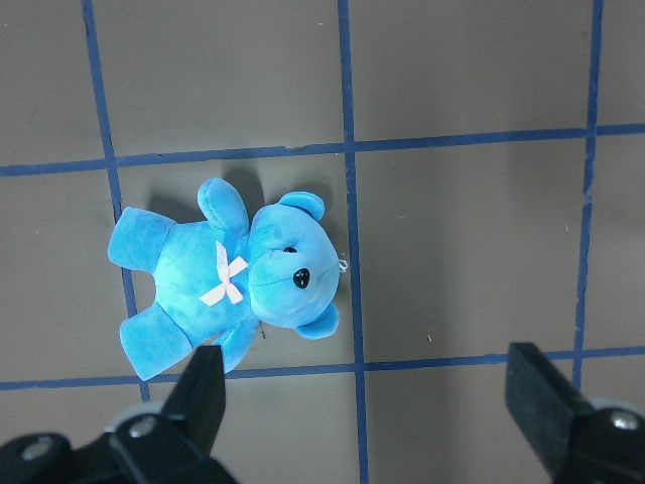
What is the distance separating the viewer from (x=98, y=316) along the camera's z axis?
48.9cm

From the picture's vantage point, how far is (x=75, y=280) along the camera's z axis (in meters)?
0.484

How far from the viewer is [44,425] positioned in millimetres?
507

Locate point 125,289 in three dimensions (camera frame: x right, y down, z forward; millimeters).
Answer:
(-207, 48, 485)

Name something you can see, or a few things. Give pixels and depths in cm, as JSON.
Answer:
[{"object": "bear", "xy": [233, 277], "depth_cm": 42.6}]

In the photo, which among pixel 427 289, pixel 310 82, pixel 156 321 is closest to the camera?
pixel 156 321

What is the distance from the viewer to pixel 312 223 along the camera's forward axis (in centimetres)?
43.8

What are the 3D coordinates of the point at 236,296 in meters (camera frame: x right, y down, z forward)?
(-0.081, 0.048, 0.425)

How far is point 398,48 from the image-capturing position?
45.1 cm

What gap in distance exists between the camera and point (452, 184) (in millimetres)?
470

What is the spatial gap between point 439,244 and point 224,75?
27.2cm

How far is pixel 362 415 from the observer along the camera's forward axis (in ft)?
1.659

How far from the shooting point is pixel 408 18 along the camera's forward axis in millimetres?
447

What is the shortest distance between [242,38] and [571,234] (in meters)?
0.382

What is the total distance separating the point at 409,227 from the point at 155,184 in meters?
0.260

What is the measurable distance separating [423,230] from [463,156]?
0.271 feet

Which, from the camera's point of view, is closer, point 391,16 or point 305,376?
point 391,16

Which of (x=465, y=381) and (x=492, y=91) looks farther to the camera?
(x=465, y=381)
